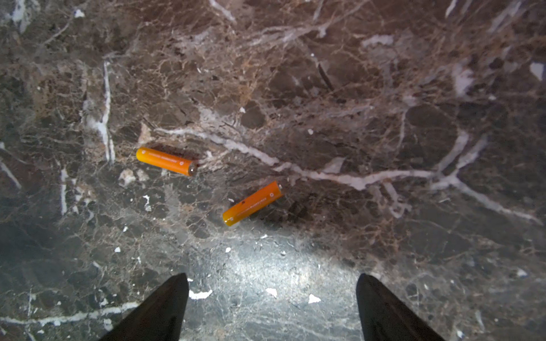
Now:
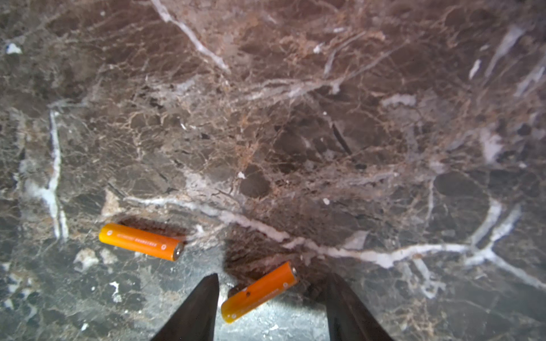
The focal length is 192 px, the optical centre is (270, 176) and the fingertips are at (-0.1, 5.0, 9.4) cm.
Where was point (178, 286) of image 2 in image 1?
[192, 200]
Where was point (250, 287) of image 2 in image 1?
[245, 199]
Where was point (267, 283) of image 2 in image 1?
[258, 194]
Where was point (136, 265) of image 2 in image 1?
[162, 182]
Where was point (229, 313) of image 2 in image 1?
[228, 217]
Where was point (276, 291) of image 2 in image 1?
[264, 199]
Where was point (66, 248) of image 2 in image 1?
[114, 168]
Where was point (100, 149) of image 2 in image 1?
[138, 90]
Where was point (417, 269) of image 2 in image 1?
[386, 192]
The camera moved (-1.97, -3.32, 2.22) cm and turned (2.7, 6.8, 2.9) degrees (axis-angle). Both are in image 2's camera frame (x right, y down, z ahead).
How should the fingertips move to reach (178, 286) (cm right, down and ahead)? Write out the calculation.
In image 1: (192, 200)
Lens distortion: small
With the camera's turn undone = (192, 200) rotated by (-2.7, -6.8, -2.9) degrees = (165, 216)
Parallax in y = 216 - 286 = -70 px
Pixels from centre = 216 - 176 = 40 px
Depth = (focal length * move down - pixels from centre * move ahead) / parallax = (192 * (-3.32) - 40 * 2.22) / (-70) = (-637.44 - 88.8) / (-70) = -726.24 / (-70) = 10.4 cm
Right of the camera ~ -5.0 cm
Down from the camera ~ 5.6 cm
From the fingertips = (right, down, depth) - fingertips = (-5.0, 5.6, 10.4) - (-0.1, 5.0, 9.4) = (-4.9, 0.6, 1.0) cm
Between the fingers? maybe
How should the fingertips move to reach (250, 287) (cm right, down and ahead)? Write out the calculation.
In image 1: (245, 199)
Lens distortion: small
With the camera's turn undone = (245, 199) rotated by (-2.7, -6.8, -2.9) degrees = (223, 211)
Parallax in y = 211 - 287 = -76 px
Pixels from centre = 211 - 176 = 35 px
Depth = (focal length * move down - pixels from centre * move ahead) / parallax = (192 * (-3.32) - 35 * 2.22) / (-76) = (-637.44 - 77.7) / (-76) = -715.14 / (-76) = 9.4 cm
Right of the camera ~ -1.0 cm
Down from the camera ~ 5.1 cm
From the fingertips = (right, down, depth) - fingertips = (-1.0, 5.1, 9.4) - (-0.1, 5.0, 9.4) = (-0.9, 0.1, 0.0) cm
Between the fingers? yes
